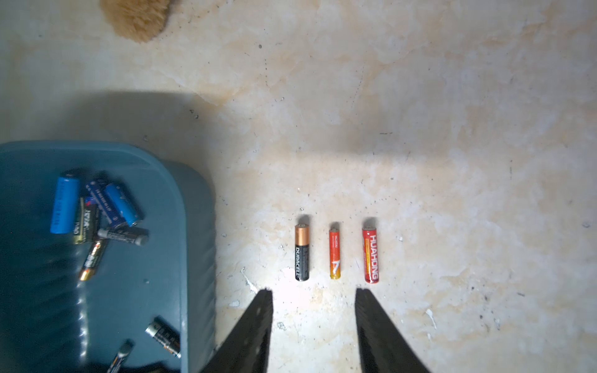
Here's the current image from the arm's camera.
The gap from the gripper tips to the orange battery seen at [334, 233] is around 10.6cm.
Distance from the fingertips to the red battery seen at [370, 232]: 11.4cm.
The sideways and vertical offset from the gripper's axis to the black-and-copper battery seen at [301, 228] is 0.7cm left and 3.4cm down.
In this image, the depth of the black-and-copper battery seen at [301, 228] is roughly 19.5cm.
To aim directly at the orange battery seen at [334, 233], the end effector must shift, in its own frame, down.
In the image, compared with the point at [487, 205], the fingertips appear lower.
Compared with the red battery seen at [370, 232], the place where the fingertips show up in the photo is lower.
